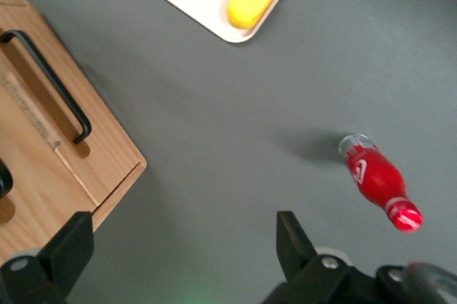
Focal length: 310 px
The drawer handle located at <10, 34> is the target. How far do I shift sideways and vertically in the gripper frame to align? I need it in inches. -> The alignment correction needed for the drawer handle located at <10, 34> in the end effector's frame is 9.2 inches left and 4.6 inches up.
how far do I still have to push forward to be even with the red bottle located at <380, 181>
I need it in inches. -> The red bottle located at <380, 181> is 8.1 inches ahead.
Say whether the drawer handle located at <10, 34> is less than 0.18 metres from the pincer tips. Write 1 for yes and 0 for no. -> 0
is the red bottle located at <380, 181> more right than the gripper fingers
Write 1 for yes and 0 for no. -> 1
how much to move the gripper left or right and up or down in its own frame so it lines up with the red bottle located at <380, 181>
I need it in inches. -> To line the gripper up with the red bottle located at <380, 181> in its own frame, it should move 8.7 inches right and 2.3 inches down.
